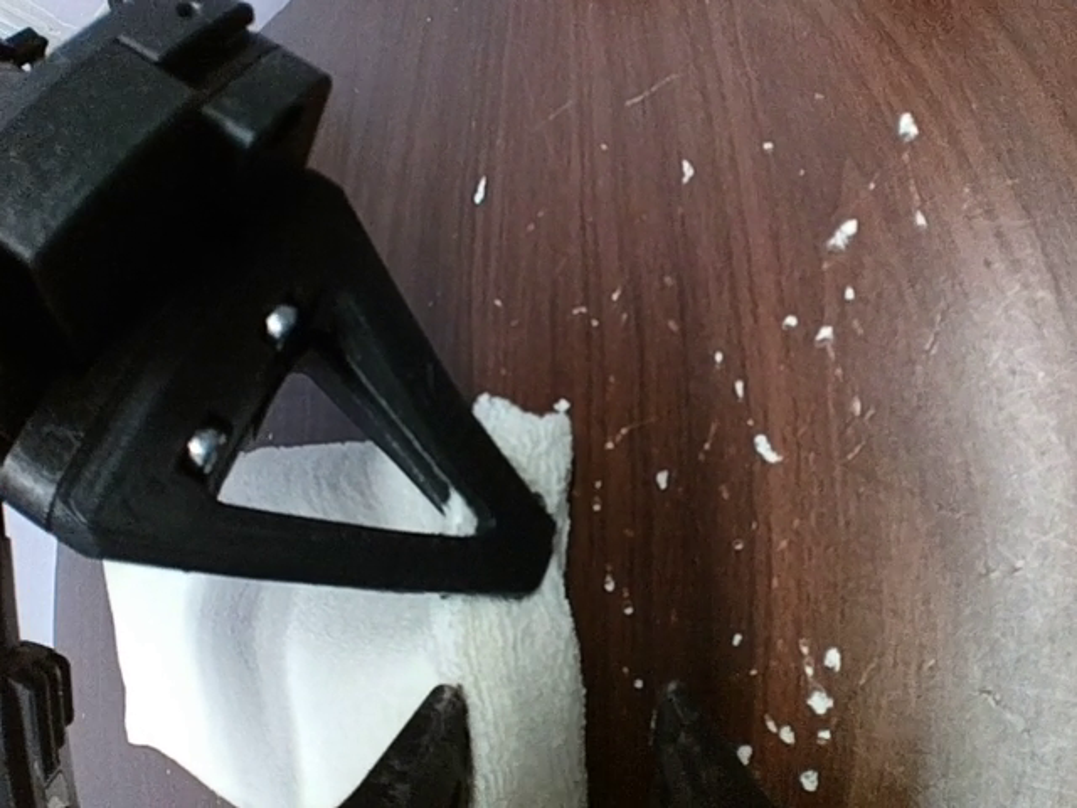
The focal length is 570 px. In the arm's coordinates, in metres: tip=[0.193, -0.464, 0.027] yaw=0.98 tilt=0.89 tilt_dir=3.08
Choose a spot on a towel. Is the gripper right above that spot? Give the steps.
Towel: at (275, 689)
Where the gripper would land: (589, 705)
Gap right in the picture ≈ -0.097 m
Gap up in the picture ≈ -0.011 m (measured parallel to the ground, though from here the point appears above the landing spot)
Picture right, in the arm's axes = (cos(yaw), sin(yaw)) = (cos(0.98), sin(0.98)) = (0.557, 0.830)
Picture up, in the arm's axes = (-sin(yaw), cos(yaw)) = (-0.830, 0.557)
Move = gap right × picture right + gap up × picture up = -0.097 × (0.557, 0.830) + (-0.011) × (-0.830, 0.557) = (-0.045, -0.087) m
New position = tip + move = (0.193, -0.464) + (-0.045, -0.087) = (0.148, -0.551) m
Distance to move = √((-0.045)² + (-0.087)²) = 0.098 m
Lined up (within 0.02 m)? 0.098 ≥ 0.02, so no
